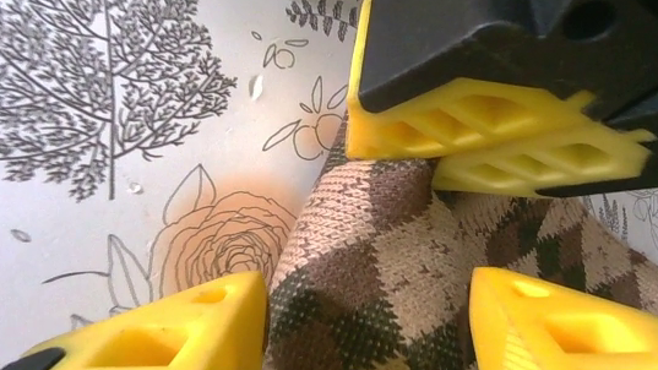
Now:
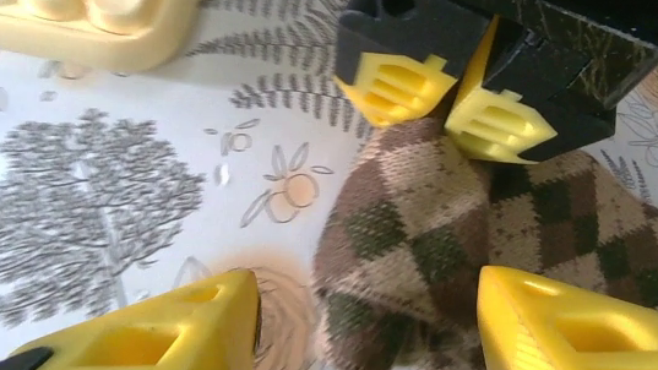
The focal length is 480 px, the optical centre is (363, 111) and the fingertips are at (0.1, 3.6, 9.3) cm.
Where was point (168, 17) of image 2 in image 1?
out of view
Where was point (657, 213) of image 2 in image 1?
[640, 259]
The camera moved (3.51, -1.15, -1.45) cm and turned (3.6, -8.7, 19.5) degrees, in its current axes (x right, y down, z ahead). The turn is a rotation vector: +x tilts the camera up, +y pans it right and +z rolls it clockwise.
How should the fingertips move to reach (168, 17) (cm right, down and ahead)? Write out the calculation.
In image 1: out of view, so can't triangulate
Estimated depth ≈ 14.4 cm
Right of the camera = (x − centre x) × depth ÷ focal length = (168 − 363) × 14.4 ÷ 480 = -5.8 cm
Down from the camera = (y − centre y) × depth ÷ focal length = (17 − 111) × 14.4 ÷ 480 = -2.8 cm
Offset = (right, down, depth) − fingertips = (-5.8, -2.8, 14.4) − (0.1, 3.6, 9.3) = (-5.9, -6.4, 5.1) cm
Between the fingers? no
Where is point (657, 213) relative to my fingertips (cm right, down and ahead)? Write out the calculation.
In image 1: (640, 259)
Lens distortion: small
Corrected for the turn = (640, 259) rotated by (-3.6, 8.7, -19.5) degrees = (798, 183)
Shift in x = 798 − 657 = 141 px
Pixels from centre = 798 − 363 = 435 px
Depth = (focal length × move right − pixels from centre × move ahead) ÷ shift = (480 × 3.51 − 435 × (-1.45)) ÷ 141 = (1684.8 − (-630.75)) ÷ 141 = 2315.55 ÷ 141 = 16.4 cm
Right of the camera ≈ 10.2 cm
Down from the camera ≈ 3.6 cm
Offset = (right, down, depth) − fingertips = (10.2, 3.6, 16.4) − (0.1, 3.6, 9.3) = (10.1, 0.0, 7.1) cm
Between the fingers? no
